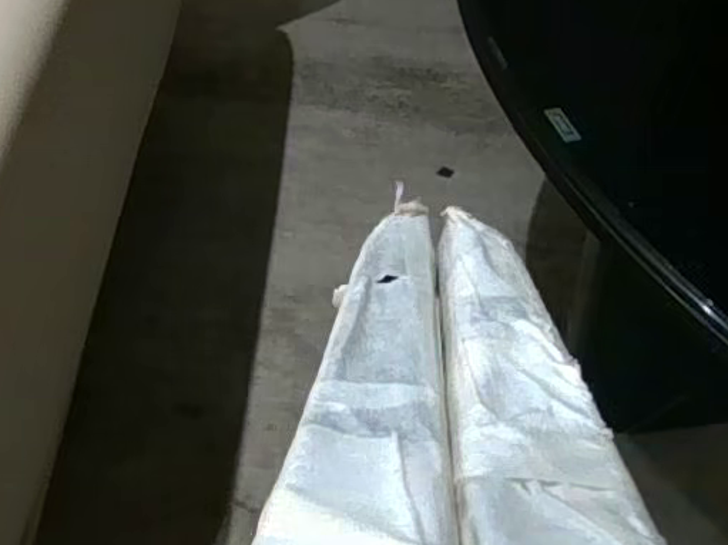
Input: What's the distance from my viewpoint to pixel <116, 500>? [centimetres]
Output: 79.3
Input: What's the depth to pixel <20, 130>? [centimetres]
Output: 48.4
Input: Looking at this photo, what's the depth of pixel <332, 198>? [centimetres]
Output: 106.0
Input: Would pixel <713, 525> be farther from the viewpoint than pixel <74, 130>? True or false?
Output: true
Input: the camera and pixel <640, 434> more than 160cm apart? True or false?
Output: false
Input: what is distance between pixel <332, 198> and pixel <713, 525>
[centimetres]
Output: 52.1
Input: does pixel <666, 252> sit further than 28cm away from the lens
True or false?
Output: true
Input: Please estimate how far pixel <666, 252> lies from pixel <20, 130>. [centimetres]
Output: 33.2
